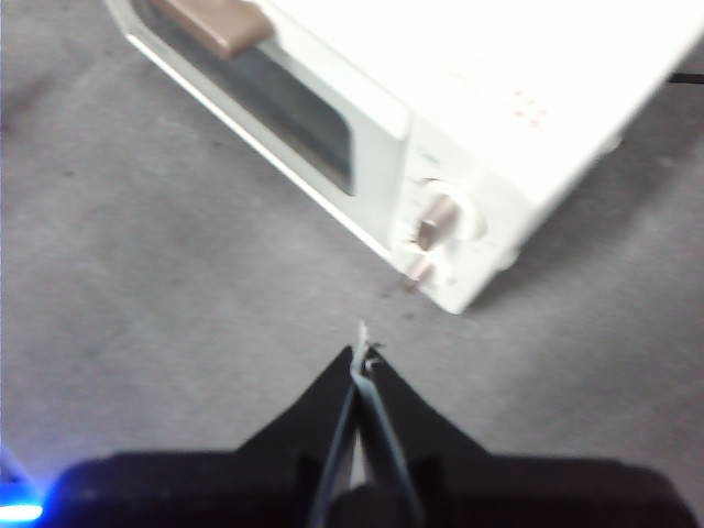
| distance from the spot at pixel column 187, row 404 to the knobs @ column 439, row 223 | 23.0 centimetres |
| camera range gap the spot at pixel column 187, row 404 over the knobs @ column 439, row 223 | 12.8 centimetres |
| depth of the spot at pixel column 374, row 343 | 35.8 centimetres |
